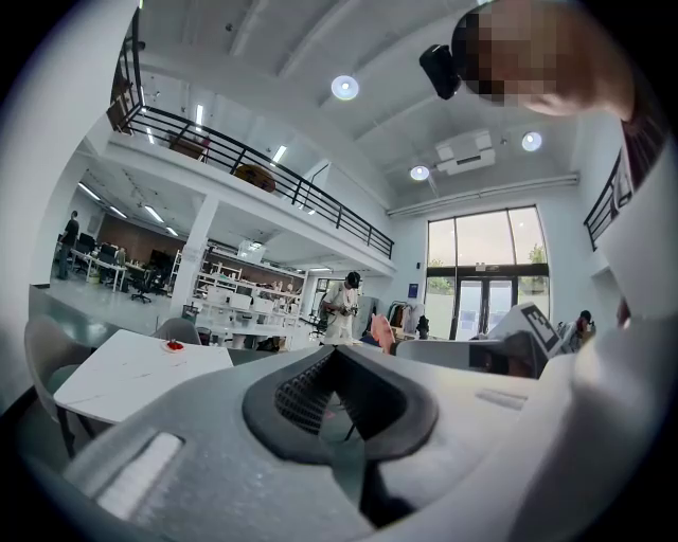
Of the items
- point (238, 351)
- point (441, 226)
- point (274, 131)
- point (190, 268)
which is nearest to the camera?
point (190, 268)

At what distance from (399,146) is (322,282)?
6.321 metres

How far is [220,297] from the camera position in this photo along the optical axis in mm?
2256

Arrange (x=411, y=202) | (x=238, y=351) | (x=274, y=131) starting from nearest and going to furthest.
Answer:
(x=238, y=351)
(x=274, y=131)
(x=411, y=202)

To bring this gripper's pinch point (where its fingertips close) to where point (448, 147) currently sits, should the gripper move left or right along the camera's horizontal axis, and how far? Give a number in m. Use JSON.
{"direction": "right", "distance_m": 2.813}

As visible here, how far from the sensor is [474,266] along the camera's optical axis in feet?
12.516

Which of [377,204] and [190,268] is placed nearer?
[190,268]

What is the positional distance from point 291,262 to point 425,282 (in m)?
5.115

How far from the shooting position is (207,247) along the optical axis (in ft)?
6.929

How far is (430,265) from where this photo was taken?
474.3 centimetres

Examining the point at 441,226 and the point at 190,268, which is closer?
the point at 190,268

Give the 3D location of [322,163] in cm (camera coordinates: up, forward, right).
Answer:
(329.9, 446.8, -41.6)

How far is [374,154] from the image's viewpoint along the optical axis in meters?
4.396

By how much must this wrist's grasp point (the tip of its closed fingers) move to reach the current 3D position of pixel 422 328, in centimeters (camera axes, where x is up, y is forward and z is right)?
(-159.3, 381.4, 235.2)

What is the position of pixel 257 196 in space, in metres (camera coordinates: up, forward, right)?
(1.257, 2.475, -1.348)

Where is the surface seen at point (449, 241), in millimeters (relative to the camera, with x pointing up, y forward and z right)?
(872, 4504, 3675)

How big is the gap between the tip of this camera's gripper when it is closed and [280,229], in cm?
319.0

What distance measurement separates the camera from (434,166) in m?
3.745

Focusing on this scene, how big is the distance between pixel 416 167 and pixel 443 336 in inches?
189.25

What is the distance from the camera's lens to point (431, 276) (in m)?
4.615

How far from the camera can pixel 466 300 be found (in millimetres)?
3757

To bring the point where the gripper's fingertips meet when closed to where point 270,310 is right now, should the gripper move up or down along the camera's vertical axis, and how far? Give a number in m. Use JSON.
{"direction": "down", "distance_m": 0.706}

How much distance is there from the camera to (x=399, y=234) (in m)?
5.570

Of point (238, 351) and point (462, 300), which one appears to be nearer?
point (238, 351)

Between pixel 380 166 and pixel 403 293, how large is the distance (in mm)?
4342

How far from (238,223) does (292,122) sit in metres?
2.948

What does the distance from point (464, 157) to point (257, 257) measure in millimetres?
5583
